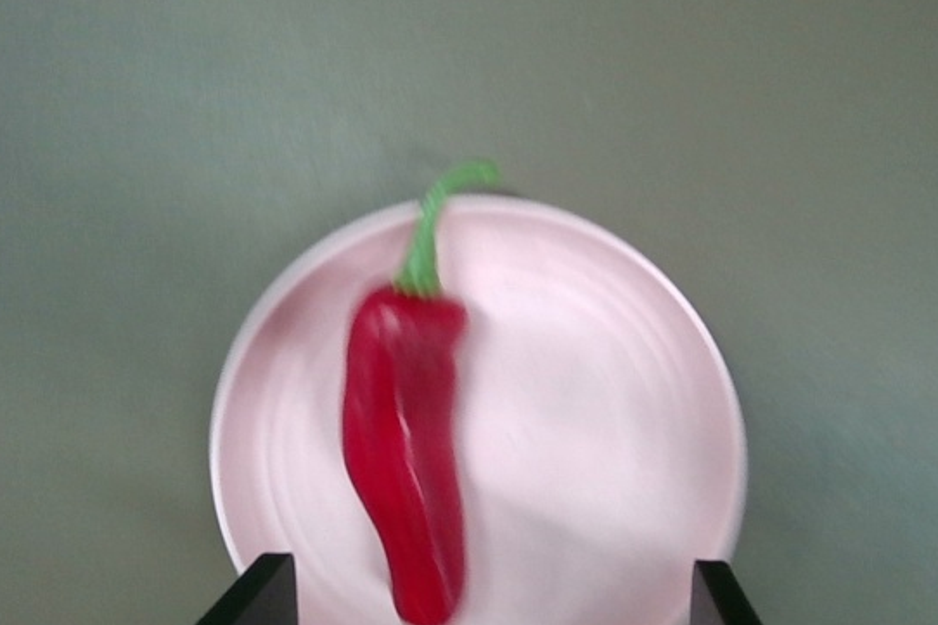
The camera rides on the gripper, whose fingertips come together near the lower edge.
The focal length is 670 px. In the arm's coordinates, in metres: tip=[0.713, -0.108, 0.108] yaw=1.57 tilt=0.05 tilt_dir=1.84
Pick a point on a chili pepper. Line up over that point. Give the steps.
Chili pepper: at (405, 328)
Spot straight below the gripper: (499, 479)
Offset right in the picture ≈ -0.029 m
Offset up in the picture ≈ 0.063 m
Picture right, in the arm's axes = (cos(yaw), sin(yaw)) = (cos(1.57), sin(1.57)) = (0.001, 1.000)
Picture up, in the arm's axes = (-sin(yaw), cos(yaw)) = (-1.000, 0.001)
Move = offset right × picture right + offset up × picture up = -0.029 × (0.001, 1.000) + 0.063 × (-1.000, 0.001) = (-0.063, -0.029) m
Goal = tip + move = (0.713, -0.108) + (-0.063, -0.029) = (0.650, -0.137) m
Distance to move = √((-0.063)² + (-0.029)²) = 0.069 m
Lined up before the move (within 0.02 m)? 0.069 ≥ 0.02, so no
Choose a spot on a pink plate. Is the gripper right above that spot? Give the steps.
Pink plate: at (603, 449)
Spot straight below the gripper: (499, 479)
Offset right in the picture ≈ 0.042 m
Offset up in the picture ≈ 0.011 m
Picture right, in the arm's axes = (cos(yaw), sin(yaw)) = (cos(1.57), sin(1.57)) = (0.001, 1.000)
Picture up, in the arm's axes = (-sin(yaw), cos(yaw)) = (-1.000, 0.001)
Move = offset right × picture right + offset up × picture up = 0.042 × (0.001, 1.000) + 0.011 × (-1.000, 0.001) = (-0.011, 0.042) m
Goal = tip + move = (0.713, -0.108) + (-0.011, 0.042) = (0.702, -0.066) m
Distance to move = √((-0.011)² + 0.042²) = 0.043 m
Lined up (within 0.02 m)? 0.043 ≥ 0.02, so no
